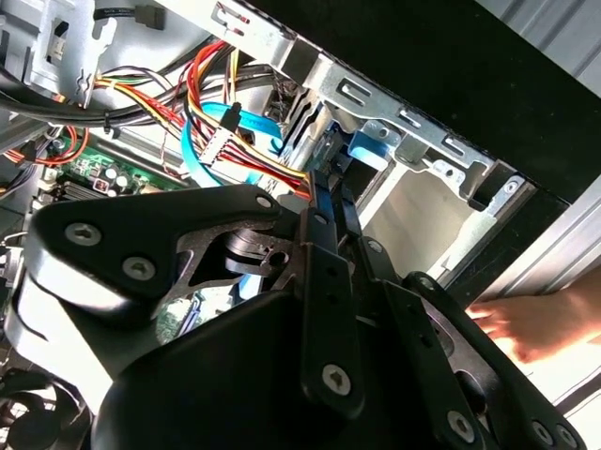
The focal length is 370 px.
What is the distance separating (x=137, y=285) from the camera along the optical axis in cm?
6.8

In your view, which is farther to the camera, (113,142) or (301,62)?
(113,142)

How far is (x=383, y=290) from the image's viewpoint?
3.88 inches

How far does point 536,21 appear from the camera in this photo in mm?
278

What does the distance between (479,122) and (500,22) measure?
0.032 meters

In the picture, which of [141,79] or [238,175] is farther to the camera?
[238,175]

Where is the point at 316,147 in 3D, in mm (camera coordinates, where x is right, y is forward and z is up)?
(8, 163, 33)

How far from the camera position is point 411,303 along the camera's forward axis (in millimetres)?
97

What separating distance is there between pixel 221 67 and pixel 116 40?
0.342 ft

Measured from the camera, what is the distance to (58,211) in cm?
7.3

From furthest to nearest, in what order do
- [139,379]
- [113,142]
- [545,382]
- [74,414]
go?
[545,382] → [74,414] → [113,142] → [139,379]

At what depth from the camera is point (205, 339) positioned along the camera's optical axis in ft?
0.230

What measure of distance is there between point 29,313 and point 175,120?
17.0cm

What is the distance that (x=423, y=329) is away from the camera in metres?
0.088

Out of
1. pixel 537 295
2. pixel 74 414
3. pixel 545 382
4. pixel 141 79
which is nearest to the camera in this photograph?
pixel 141 79

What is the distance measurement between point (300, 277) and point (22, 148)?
0.844 ft

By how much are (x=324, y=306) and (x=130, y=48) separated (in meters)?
0.266

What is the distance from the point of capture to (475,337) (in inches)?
4.13

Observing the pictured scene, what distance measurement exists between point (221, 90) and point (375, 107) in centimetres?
12.3

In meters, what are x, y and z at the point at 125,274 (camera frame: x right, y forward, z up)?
(-0.032, 0.068, -0.009)

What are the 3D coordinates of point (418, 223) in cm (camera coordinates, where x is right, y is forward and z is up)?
(7.5, 23.5, 0.0)

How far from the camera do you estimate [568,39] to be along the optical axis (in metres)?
0.287

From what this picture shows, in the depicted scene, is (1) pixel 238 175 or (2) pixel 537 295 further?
(2) pixel 537 295
